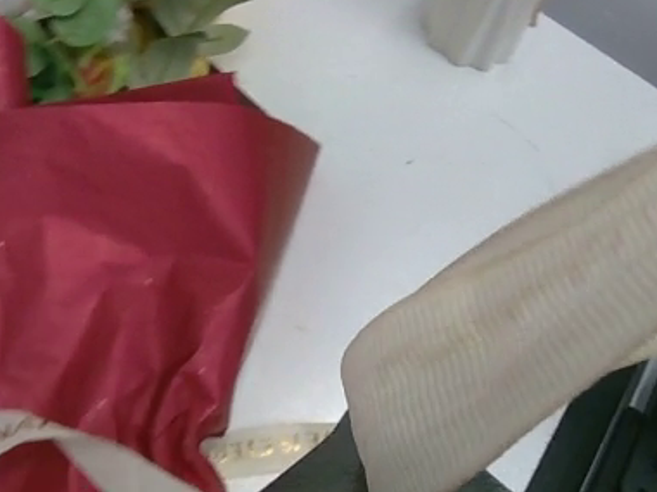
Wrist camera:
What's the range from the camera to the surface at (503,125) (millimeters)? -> 533 millimeters.
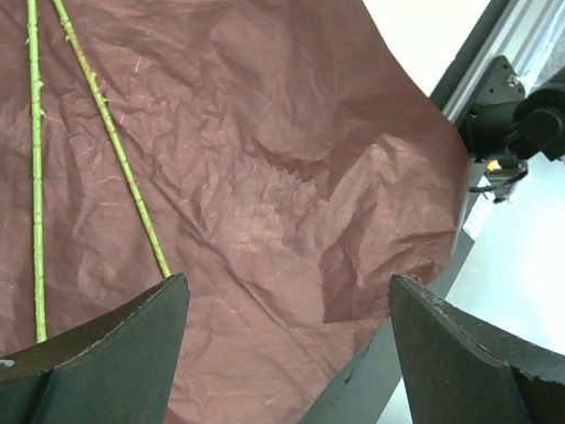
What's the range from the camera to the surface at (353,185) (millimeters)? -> 414 millimeters.
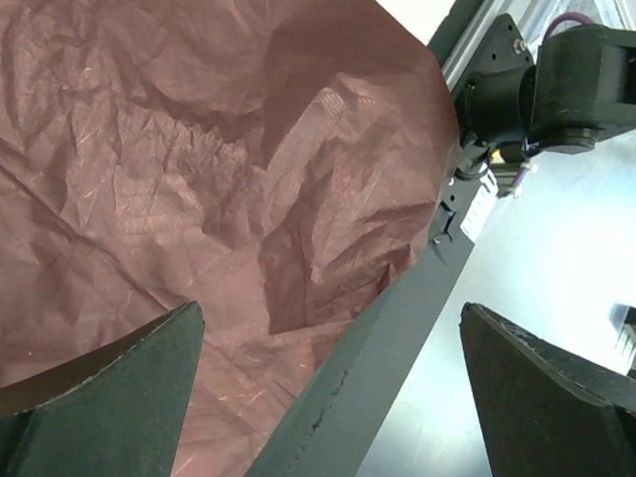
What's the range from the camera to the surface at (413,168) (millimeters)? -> 371 millimeters.
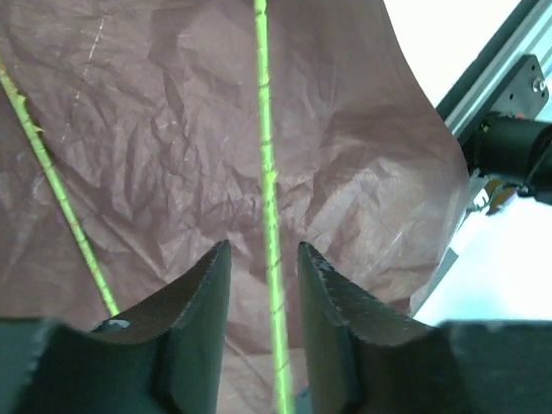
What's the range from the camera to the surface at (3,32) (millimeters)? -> 204 millimeters.
